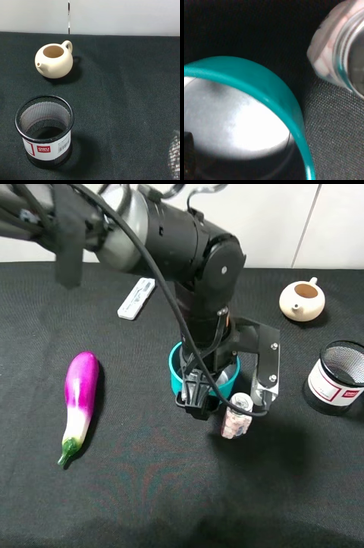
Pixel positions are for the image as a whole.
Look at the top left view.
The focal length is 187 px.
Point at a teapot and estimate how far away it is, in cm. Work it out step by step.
Pixel: (54, 60)
Edges: (35, 64), (72, 57)
Size in pixels = √((72 - 35)² + (64 - 57)²) = 38 px
Actual size ≈ 9.6 cm
Depth = focal length · actual size / size in pixels = 187 · 9.6 / 38 = 47.2 cm
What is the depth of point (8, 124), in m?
0.41
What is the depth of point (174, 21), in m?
0.62
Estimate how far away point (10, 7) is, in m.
0.60
